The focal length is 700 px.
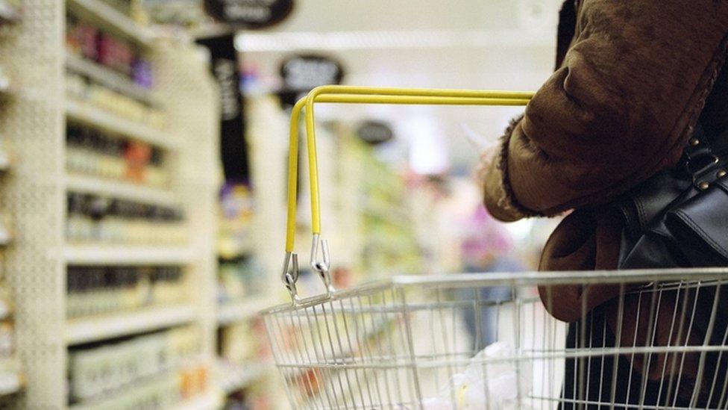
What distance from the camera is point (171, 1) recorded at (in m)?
3.12

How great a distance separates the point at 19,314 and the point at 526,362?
200cm

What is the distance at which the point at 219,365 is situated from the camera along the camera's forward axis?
13.1ft

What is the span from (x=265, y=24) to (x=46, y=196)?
155cm

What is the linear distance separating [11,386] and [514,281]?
6.91 ft

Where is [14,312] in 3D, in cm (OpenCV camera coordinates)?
(-115, 35, 232)

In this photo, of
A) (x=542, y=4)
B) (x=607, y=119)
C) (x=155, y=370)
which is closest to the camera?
(x=607, y=119)

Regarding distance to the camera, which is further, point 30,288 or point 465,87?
point 465,87

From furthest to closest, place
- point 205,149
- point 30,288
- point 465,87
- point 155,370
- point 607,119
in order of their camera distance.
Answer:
point 465,87, point 205,149, point 155,370, point 30,288, point 607,119

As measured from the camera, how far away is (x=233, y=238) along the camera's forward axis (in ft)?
13.8

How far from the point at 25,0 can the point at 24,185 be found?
621 mm

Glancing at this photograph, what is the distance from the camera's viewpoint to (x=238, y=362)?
4109 millimetres

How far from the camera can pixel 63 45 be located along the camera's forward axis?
2387 mm

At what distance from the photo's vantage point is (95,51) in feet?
10.0

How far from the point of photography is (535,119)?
80 centimetres

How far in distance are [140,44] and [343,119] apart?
10.9 feet

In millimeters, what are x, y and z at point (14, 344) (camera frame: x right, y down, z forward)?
(-1156, 462, 2320)

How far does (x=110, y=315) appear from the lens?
2881mm

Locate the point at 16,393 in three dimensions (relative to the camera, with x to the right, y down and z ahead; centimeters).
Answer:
(-115, 62, 232)

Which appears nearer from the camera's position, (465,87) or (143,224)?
(143,224)

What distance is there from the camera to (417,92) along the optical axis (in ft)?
2.61

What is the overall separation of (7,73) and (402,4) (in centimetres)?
307
